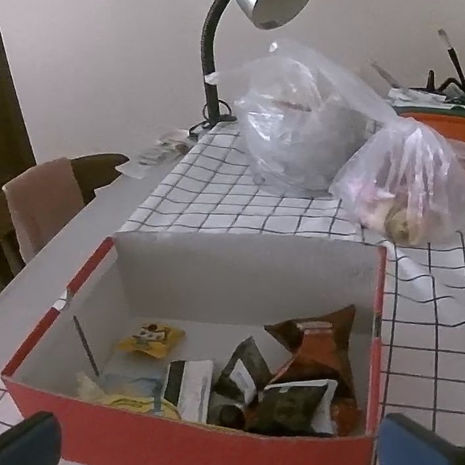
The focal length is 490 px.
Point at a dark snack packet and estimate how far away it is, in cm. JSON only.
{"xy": [317, 341], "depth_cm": 41.0}
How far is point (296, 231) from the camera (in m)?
0.658
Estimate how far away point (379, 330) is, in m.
0.346
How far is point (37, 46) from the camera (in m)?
1.108
